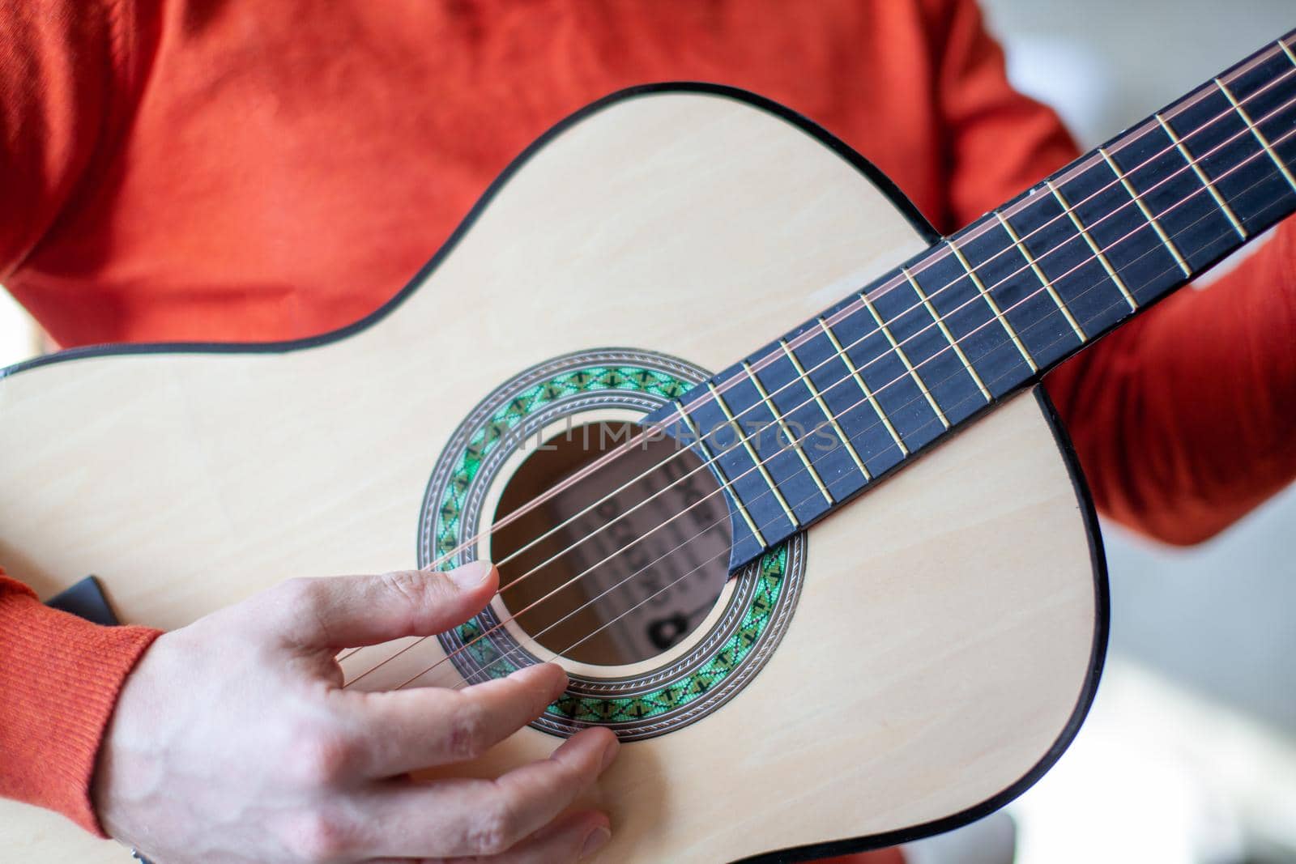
<question>How far does the camera sit from the guitar soundhole?</question>
<answer>32.4 centimeters</answer>
<question>How far does the camera sit from the fret wire at (787, 432)?</question>
<answer>31.2 centimeters</answer>
<question>How far does the camera sit from pixel (366, 339)?</question>
<answer>32.2 centimeters</answer>
